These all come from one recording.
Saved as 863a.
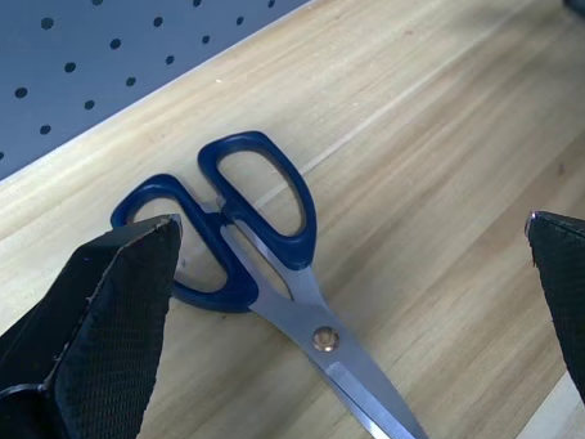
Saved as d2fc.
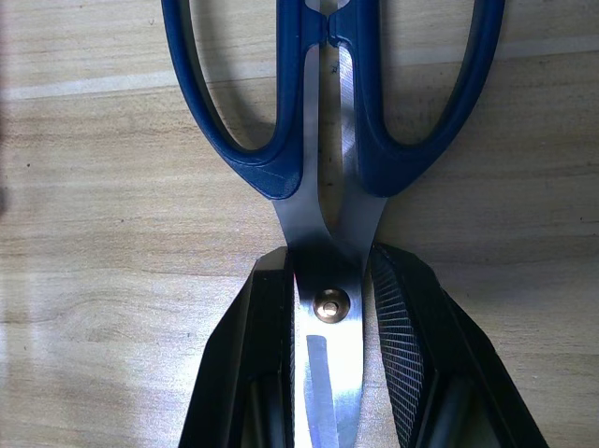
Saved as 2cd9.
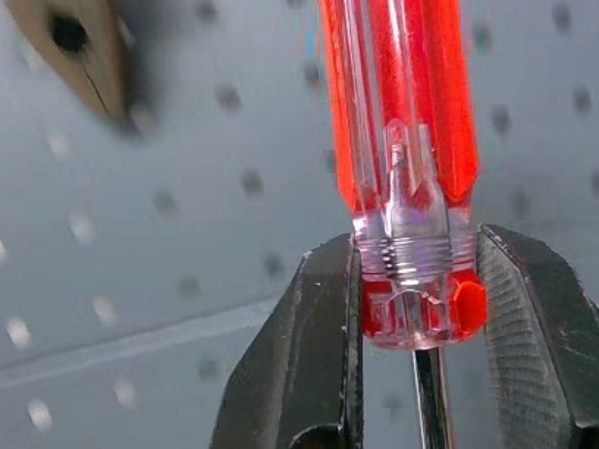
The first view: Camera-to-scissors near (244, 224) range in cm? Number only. 22.4
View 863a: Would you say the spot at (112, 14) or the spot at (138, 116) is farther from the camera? spot at (138, 116)
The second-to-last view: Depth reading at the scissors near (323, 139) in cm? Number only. 10.0
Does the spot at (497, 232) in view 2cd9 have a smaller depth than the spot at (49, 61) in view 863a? yep
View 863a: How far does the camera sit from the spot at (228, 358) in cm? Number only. 20.0
